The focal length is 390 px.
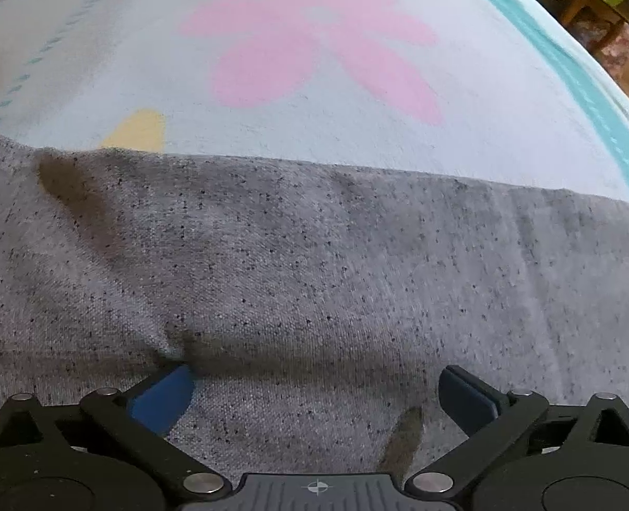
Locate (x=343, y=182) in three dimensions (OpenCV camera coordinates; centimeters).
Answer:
(1.3, -3.3, 17.3)

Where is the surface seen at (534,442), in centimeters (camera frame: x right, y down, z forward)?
(5.5, 4.6, 7.8)

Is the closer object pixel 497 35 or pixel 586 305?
pixel 586 305

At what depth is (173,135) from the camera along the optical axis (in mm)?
179

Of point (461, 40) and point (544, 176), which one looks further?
point (461, 40)

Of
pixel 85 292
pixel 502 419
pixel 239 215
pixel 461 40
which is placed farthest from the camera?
pixel 461 40

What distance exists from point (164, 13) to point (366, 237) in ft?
0.784

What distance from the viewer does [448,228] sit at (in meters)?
0.177

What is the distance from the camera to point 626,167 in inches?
11.34

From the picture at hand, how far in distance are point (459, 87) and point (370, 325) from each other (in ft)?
0.700

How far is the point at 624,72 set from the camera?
1.356m

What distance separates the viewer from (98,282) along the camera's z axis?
5.16 inches

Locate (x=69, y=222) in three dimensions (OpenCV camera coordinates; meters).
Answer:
(-0.102, -0.016, 0.138)

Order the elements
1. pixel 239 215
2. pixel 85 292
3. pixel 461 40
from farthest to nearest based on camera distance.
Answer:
1. pixel 461 40
2. pixel 239 215
3. pixel 85 292

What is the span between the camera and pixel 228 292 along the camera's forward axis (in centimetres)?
14.0

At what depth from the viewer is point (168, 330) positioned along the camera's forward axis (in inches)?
5.18

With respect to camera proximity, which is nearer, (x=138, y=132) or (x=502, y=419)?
(x=502, y=419)

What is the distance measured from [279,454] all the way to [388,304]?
0.071 metres

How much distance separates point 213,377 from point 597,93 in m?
0.529

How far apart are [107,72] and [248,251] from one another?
15.7cm

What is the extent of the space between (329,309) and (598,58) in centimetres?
201.8

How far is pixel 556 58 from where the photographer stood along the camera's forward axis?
388 mm

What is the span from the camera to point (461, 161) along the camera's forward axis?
21.4 cm
